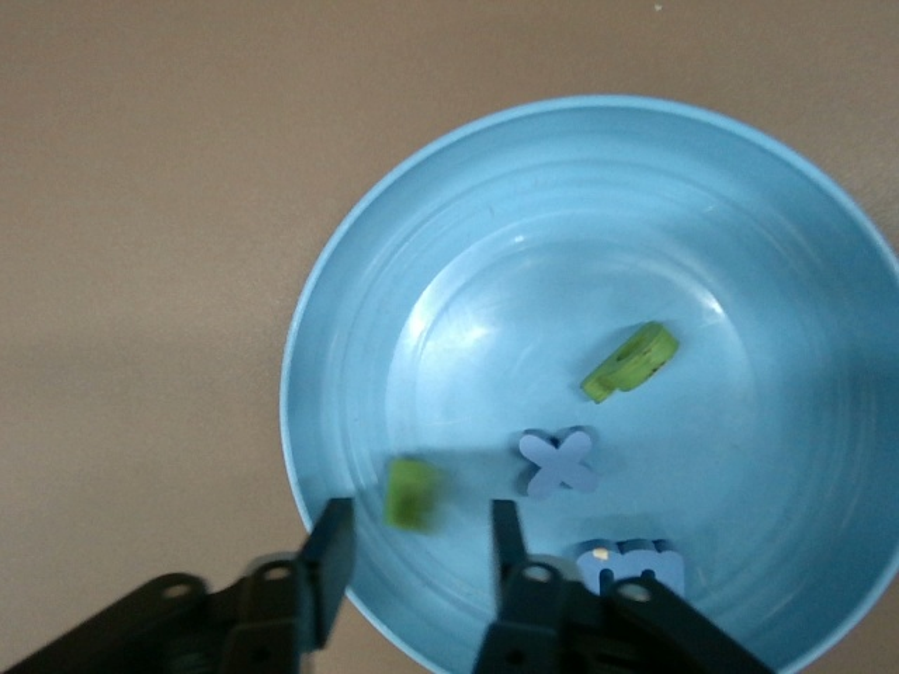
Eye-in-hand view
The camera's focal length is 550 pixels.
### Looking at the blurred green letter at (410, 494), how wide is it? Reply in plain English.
The blurred green letter at (410, 494): about 1.9cm.

